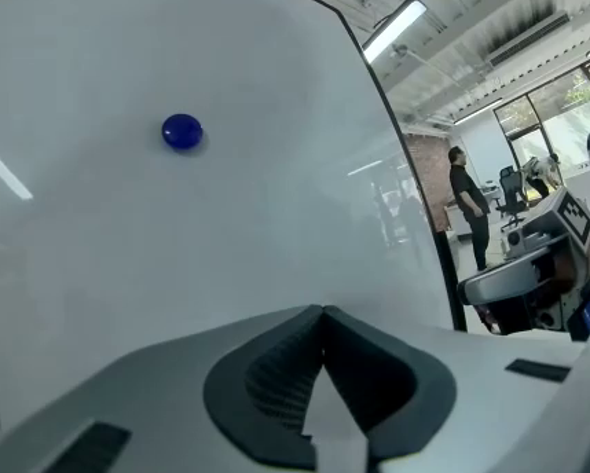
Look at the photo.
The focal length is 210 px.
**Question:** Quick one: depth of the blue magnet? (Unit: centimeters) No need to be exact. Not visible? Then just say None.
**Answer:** 14

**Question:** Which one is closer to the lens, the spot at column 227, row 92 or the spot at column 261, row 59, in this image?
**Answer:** spot at column 227, row 92

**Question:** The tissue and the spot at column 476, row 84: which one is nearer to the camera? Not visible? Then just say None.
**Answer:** None

